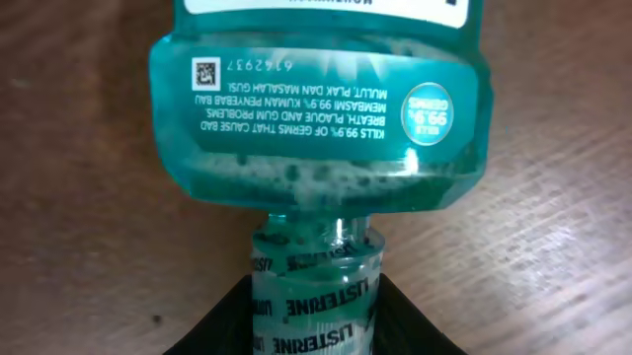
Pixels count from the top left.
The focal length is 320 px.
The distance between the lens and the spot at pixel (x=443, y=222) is 107 mm.
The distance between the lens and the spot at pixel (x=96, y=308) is 104 mm.
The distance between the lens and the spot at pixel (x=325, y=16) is 60 mm.
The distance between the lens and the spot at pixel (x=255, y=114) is 61 mm.
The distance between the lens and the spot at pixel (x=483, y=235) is 109 mm.
